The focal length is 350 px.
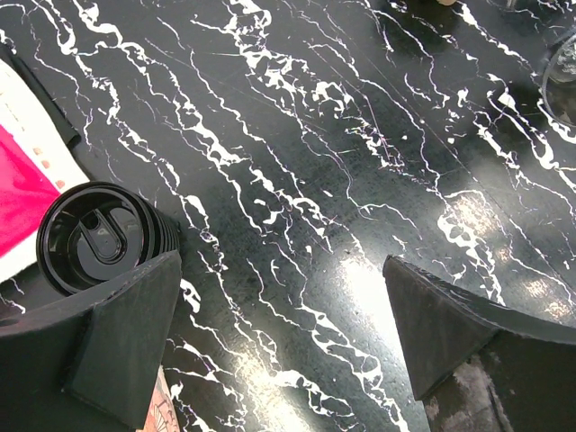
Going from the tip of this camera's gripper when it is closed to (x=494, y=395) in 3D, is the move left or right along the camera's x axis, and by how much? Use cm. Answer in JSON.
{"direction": "right", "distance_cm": 4.5}

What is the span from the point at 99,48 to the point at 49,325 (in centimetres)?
41.8

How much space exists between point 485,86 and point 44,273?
0.452 metres

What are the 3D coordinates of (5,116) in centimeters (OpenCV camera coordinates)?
(-27.4, -9.9, 33.5)

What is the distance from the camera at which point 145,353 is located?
0.112 meters

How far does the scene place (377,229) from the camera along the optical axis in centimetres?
34.9

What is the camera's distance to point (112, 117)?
37.4 cm

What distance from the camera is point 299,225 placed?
35.1 cm

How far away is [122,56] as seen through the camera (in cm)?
38.8

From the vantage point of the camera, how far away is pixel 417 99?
1.233 feet

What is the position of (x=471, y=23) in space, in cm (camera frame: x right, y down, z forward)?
(20.6, -22.2, 39.3)

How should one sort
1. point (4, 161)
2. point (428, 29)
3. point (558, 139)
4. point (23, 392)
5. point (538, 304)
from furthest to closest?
1. point (428, 29)
2. point (558, 139)
3. point (538, 304)
4. point (4, 161)
5. point (23, 392)

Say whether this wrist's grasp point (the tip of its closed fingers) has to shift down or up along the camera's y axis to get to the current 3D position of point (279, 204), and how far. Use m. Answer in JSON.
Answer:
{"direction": "up", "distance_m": 0.034}

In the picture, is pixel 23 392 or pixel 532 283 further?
pixel 532 283

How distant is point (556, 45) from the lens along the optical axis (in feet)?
1.272

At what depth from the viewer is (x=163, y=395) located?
0.971ft

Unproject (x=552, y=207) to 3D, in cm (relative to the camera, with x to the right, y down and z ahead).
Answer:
(26.7, -1.2, 35.3)

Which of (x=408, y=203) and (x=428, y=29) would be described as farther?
(x=428, y=29)

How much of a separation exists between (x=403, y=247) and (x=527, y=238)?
12.6 centimetres

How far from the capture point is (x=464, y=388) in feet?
0.277

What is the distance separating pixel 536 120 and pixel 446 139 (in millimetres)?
102

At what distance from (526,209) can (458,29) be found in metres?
0.214

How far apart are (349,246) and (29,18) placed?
442 millimetres

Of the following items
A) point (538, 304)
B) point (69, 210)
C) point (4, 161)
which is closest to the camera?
point (69, 210)

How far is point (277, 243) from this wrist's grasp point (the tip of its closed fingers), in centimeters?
19.8

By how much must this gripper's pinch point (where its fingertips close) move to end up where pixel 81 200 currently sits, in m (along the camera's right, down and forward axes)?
(-0.158, -0.034, 0.119)
